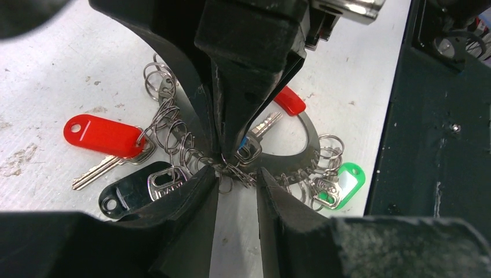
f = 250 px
What width must the gripper clear to close on the red key at (x=99, y=134)? Reply in plain English. 2.1 centimeters or so.
Depth estimate for the red key at (x=99, y=134), please. Reply in plain English. About 15.7 centimeters from the camera.
